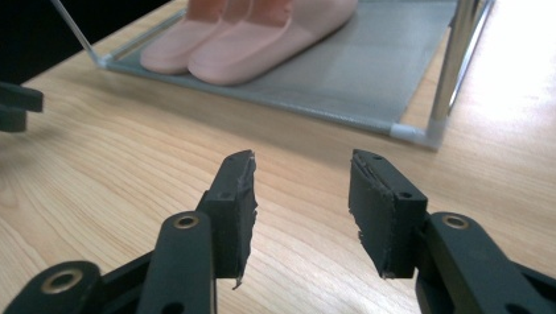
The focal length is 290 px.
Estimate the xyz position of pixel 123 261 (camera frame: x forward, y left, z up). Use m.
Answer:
(0.196, 0.106, -0.072)

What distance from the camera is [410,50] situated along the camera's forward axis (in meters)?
0.292

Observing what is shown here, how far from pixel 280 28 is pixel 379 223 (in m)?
0.291

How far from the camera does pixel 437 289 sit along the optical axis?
0.067 m

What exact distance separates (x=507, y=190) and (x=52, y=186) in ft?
1.203

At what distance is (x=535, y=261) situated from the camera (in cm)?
14.5

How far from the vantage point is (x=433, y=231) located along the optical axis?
67 mm

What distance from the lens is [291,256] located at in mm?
174

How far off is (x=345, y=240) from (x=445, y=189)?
0.074 metres

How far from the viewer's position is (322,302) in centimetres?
15.3

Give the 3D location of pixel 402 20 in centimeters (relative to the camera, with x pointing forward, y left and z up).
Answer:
(33.8, -14.7, 16.2)

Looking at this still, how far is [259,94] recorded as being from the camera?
11.36 inches

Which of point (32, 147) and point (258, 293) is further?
point (32, 147)

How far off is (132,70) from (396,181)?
41.8 cm

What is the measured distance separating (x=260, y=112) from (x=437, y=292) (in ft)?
0.759

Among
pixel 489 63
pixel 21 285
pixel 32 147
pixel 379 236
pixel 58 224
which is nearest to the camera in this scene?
pixel 379 236

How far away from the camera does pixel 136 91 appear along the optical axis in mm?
365

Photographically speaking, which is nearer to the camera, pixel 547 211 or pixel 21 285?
pixel 547 211

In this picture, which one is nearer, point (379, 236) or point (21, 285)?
point (379, 236)

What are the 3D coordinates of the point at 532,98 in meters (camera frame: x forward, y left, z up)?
(0.221, -0.198, 0.046)

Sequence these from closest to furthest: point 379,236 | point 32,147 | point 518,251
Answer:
point 379,236
point 518,251
point 32,147

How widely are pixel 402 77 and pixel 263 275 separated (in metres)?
0.213

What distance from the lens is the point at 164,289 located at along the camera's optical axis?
50 mm
